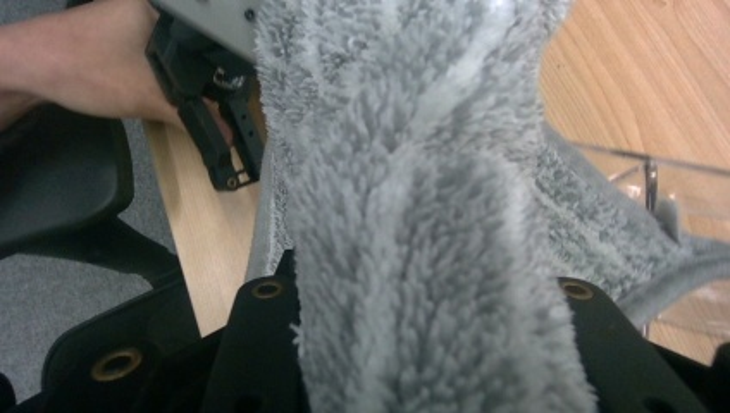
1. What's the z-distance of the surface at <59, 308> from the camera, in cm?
89.9 centimetres.
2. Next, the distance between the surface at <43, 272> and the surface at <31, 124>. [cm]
92.0 centimetres.
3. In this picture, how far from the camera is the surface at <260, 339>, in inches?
2.7 inches.
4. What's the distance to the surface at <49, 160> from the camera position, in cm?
24.0 centimetres.
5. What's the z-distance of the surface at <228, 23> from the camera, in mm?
157 millimetres.
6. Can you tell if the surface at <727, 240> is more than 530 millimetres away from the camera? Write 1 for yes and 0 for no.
0
